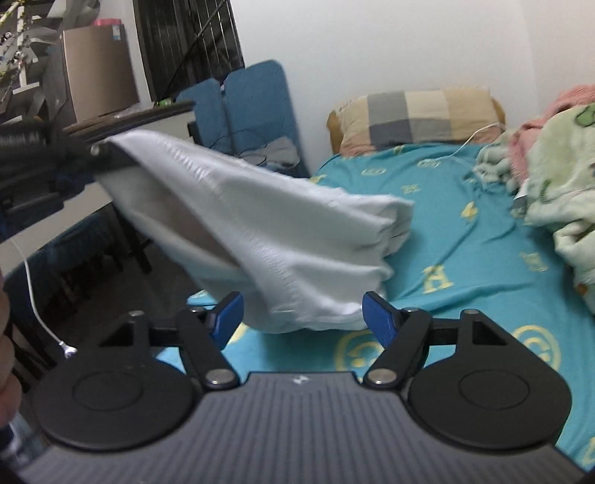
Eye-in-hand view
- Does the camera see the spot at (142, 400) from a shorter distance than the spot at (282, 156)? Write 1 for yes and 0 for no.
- 1
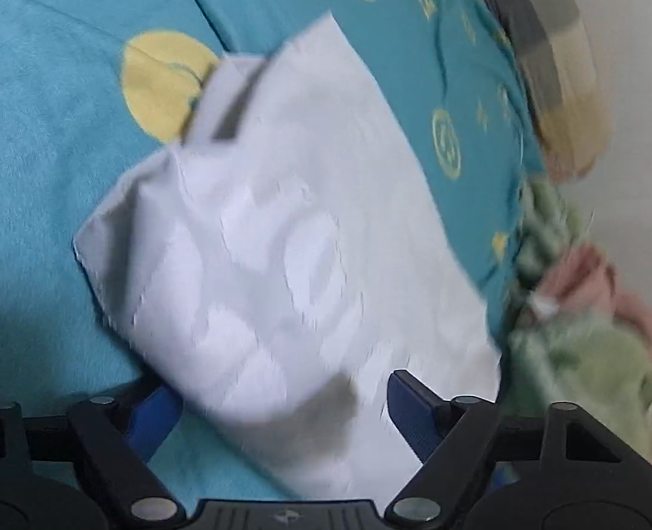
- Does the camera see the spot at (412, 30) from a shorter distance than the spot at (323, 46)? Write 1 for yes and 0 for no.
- 0
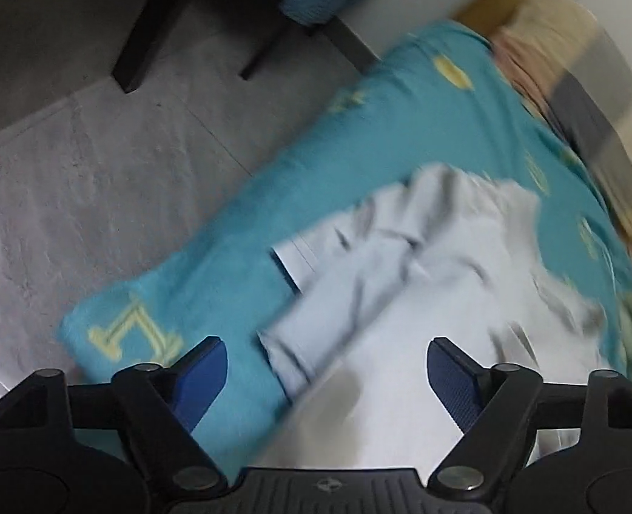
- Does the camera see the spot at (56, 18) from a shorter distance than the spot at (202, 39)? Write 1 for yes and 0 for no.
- 1
